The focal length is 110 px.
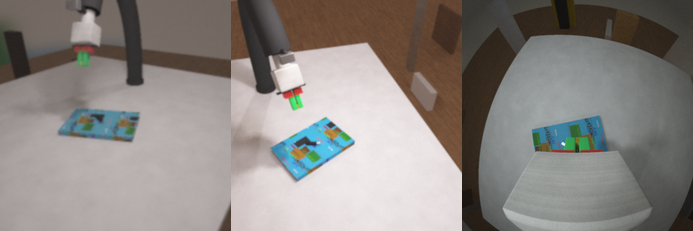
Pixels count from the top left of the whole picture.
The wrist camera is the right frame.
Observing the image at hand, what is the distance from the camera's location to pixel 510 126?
38.1 centimetres

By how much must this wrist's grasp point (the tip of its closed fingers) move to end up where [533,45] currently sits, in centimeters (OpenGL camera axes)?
(-26.4, 46.2, -34.9)

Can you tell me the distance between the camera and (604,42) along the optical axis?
47.2 centimetres

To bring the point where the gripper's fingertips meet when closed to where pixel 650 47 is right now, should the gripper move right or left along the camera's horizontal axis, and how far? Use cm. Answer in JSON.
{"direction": "right", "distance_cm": 161.2}

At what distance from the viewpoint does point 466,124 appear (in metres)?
1.383

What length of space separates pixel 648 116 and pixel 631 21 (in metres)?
1.098

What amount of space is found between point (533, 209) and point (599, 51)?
570 millimetres

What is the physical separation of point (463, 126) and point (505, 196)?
8.360 ft

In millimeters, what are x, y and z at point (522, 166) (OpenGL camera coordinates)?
(-213, -200, -338)

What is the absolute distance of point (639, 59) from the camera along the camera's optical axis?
1.426 feet

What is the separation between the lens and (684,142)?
12.40 inches

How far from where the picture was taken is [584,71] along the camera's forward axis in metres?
0.424

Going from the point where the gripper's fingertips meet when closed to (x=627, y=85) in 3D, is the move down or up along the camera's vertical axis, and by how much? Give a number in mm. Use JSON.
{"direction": "up", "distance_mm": 167}

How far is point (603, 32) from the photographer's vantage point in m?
1.730

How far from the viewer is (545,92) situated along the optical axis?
40.8cm

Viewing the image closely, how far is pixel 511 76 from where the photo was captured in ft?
1.474

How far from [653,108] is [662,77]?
223 mm

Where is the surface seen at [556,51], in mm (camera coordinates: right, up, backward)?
(-110, 331, -468)

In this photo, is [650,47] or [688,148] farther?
[650,47]

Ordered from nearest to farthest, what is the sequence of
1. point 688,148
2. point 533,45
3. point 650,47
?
point 688,148
point 533,45
point 650,47

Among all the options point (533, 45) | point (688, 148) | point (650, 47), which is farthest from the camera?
point (650, 47)

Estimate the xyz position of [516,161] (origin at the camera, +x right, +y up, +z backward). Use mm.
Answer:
(-243, -185, -344)

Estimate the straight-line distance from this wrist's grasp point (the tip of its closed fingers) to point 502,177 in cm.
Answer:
43.9

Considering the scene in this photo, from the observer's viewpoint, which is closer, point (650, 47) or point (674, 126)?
point (674, 126)

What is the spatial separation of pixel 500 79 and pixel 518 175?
196.4 centimetres

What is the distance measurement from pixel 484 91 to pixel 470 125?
77.5 centimetres
